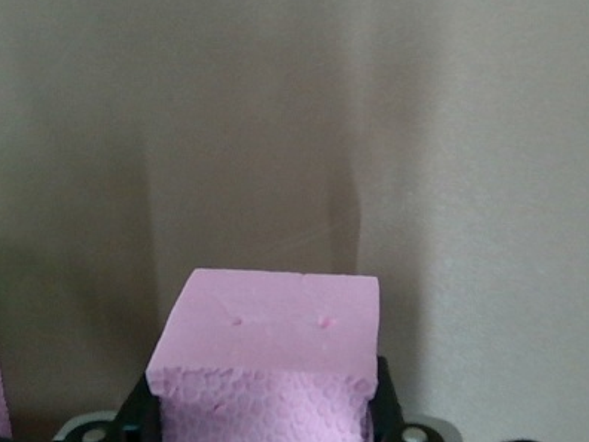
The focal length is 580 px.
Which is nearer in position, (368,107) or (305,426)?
(305,426)

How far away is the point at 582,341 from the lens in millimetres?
224

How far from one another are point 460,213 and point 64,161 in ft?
0.487

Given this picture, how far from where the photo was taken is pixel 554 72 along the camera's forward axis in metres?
0.190

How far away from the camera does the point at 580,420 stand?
0.236 m

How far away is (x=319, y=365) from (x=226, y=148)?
9.9 cm

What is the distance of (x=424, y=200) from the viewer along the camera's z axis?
21.0 cm

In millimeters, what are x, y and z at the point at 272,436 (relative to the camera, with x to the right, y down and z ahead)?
(-5, 52, 142)

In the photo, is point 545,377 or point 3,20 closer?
point 3,20

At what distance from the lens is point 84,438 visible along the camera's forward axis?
0.119 metres

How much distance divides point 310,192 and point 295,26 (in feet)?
0.195

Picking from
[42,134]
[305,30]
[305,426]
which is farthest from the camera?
[42,134]

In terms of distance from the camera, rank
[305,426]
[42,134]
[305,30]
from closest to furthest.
[305,426]
[305,30]
[42,134]

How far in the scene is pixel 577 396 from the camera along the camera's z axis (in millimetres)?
232

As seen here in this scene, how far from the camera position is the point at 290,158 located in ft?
0.684

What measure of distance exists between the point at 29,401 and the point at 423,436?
7.93 inches

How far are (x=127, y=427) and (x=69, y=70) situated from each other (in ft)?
0.440

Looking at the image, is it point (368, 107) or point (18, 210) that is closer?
point (368, 107)

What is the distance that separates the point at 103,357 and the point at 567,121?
203 millimetres

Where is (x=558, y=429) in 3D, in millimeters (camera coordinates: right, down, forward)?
(108, 85, 238)

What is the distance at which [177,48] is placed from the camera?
0.198m

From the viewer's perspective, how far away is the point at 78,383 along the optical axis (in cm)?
25.1

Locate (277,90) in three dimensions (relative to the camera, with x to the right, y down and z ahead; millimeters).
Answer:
(-6, -46, 200)
